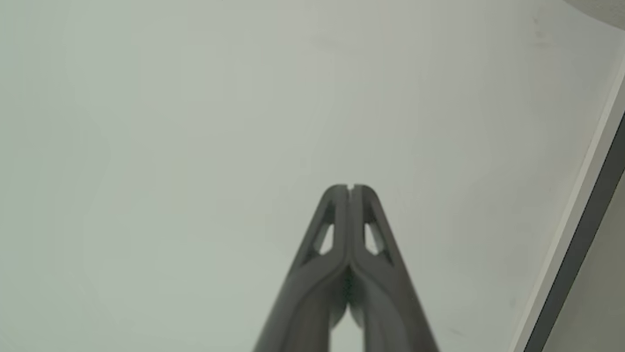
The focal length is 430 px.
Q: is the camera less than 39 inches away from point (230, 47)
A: yep
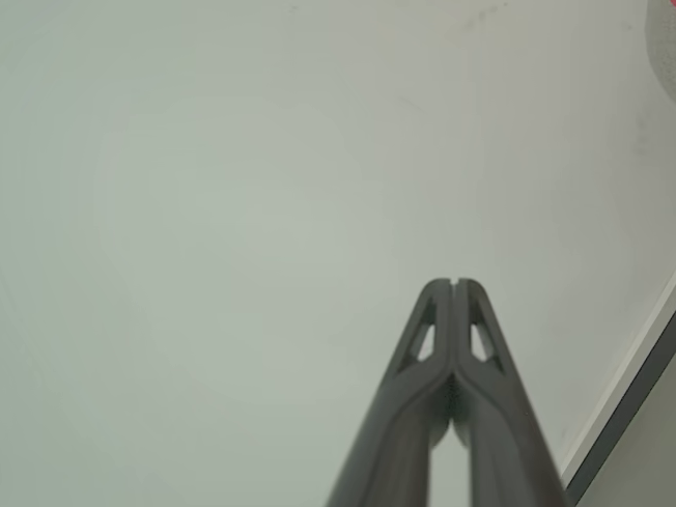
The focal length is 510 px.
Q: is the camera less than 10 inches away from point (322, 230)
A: nope
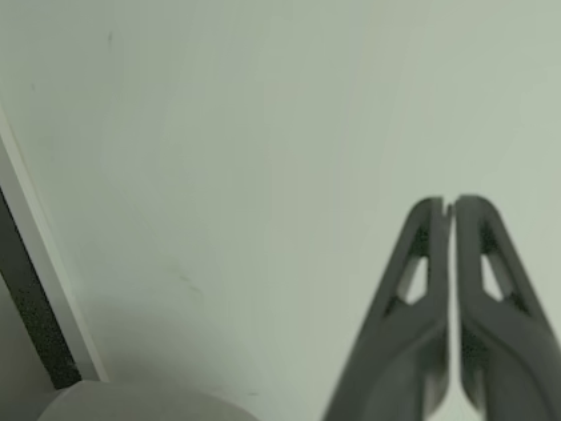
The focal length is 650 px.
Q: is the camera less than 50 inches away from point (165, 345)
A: yep
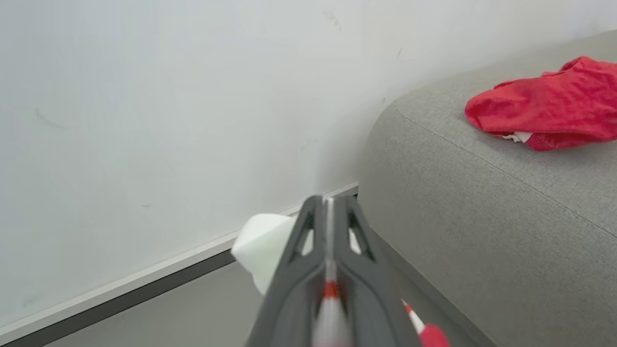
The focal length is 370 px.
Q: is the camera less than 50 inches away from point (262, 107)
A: yep
